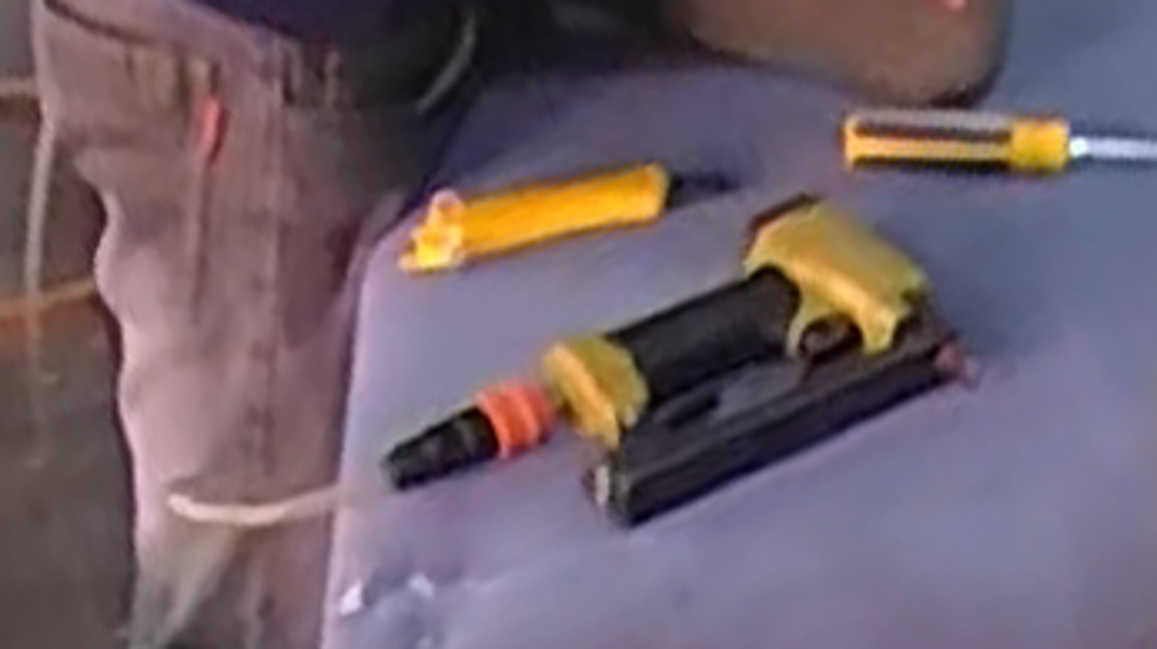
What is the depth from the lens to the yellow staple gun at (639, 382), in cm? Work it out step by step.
Edge pixels: (390, 491), (905, 250)
Physical size parallel to the image plane ≈ 24.9 cm
Size in pixels = √((905 − 390)² + (491 − 250)²) = 569 px
Focal length ≈ 2560 px
Distance = focal length × physical size ÷ size in pixels = 2560 × 24.9 ÷ 569 = 112.0 cm
